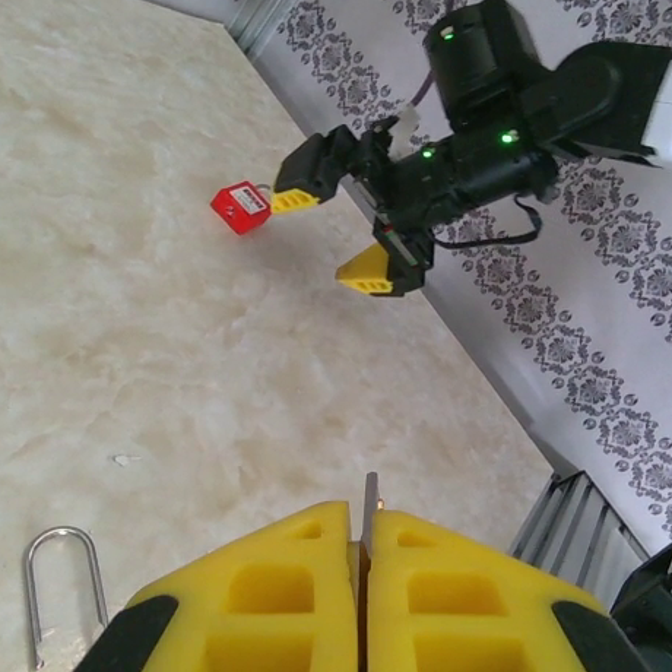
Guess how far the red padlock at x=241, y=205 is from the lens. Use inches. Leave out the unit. 19.8
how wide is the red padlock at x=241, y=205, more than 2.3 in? No.
